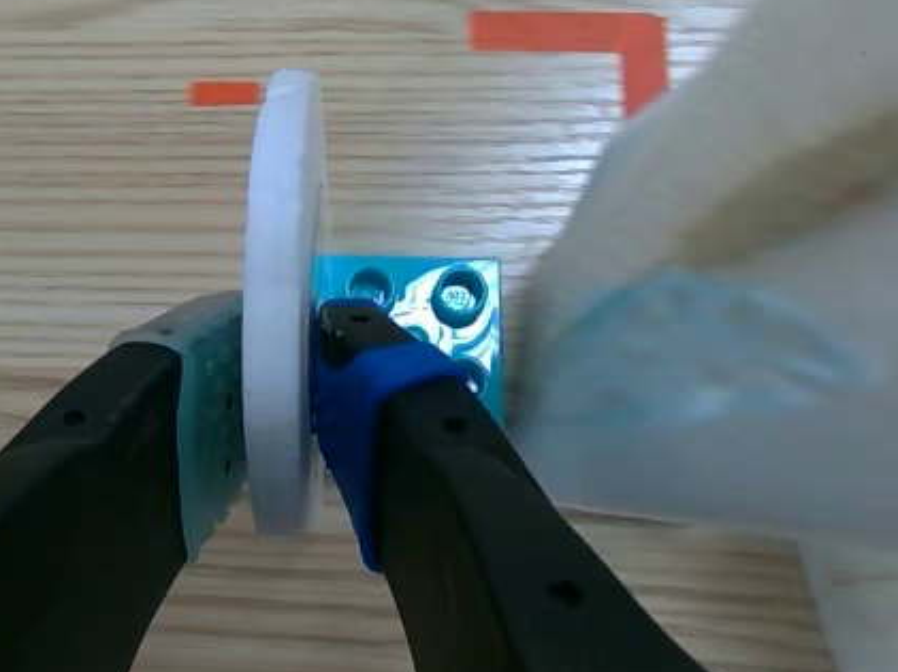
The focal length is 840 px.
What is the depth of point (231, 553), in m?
0.169
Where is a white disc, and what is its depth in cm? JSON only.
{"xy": [284, 205], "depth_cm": 10.0}
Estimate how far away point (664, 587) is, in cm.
16.8
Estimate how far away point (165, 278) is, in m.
0.182
